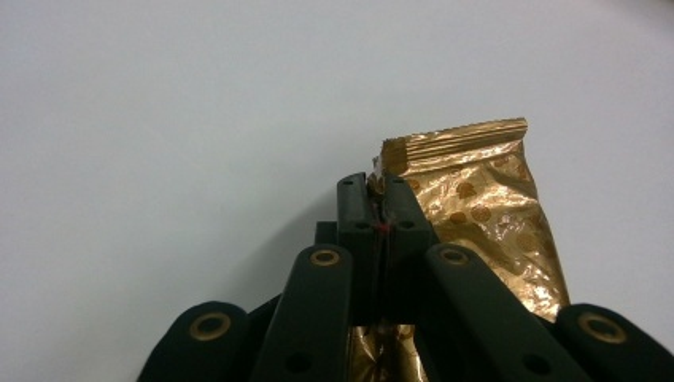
Prompt: The spot at x=399, y=365 is how far from the camera?
Response: The spot at x=399, y=365 lies at roughly 8.8 cm from the camera.

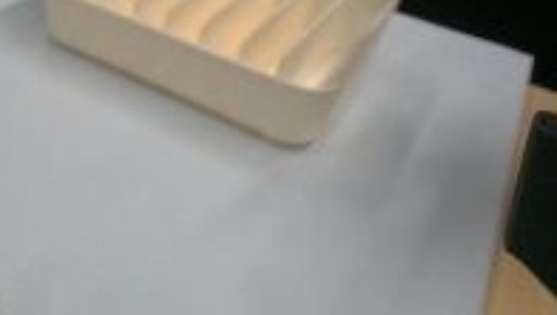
Prompt: The spot at x=476, y=211 is how far from the camera?
Response: The spot at x=476, y=211 lies at roughly 39.4 cm from the camera.

